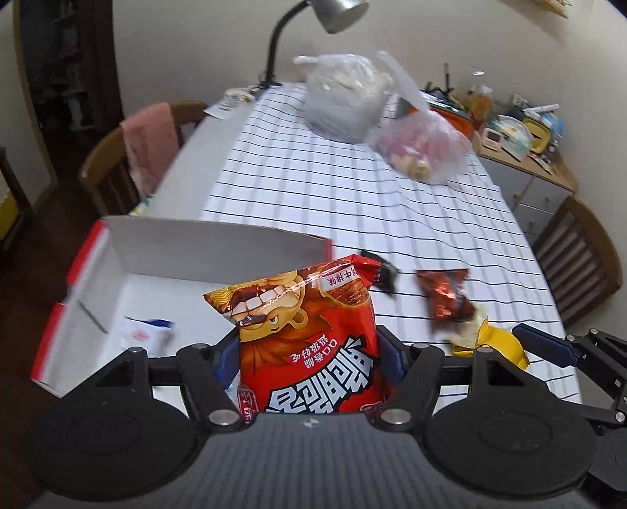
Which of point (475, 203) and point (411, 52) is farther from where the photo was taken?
point (411, 52)

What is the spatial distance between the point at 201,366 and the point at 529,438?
0.09 m

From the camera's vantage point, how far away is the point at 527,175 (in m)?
0.78

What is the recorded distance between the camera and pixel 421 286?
1.362ft

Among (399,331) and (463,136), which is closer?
(399,331)

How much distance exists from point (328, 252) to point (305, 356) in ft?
0.58

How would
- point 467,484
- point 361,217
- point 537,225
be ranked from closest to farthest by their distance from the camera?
point 467,484, point 361,217, point 537,225

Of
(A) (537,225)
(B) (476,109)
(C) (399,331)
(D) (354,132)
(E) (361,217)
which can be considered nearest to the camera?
(C) (399,331)

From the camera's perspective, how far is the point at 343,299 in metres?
0.14

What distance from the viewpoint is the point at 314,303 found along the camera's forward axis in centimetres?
13.6

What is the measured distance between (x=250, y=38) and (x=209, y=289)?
86.5cm

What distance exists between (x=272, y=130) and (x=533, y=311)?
2.262 ft

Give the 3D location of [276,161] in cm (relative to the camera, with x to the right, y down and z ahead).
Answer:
(-6.9, -20.2, 57.2)

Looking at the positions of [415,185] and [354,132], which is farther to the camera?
[354,132]

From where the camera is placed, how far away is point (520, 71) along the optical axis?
2.450ft

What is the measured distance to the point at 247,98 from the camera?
755mm

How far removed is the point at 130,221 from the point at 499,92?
49.84 inches

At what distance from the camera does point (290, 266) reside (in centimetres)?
34.5

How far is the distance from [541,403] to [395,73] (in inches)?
22.34

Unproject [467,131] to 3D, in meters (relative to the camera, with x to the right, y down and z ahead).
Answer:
(0.384, -0.314, 0.591)

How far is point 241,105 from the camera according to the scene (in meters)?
0.73

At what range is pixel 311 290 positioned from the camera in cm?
13.7

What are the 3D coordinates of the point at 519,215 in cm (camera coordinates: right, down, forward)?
(81.6, -17.7, 91.9)
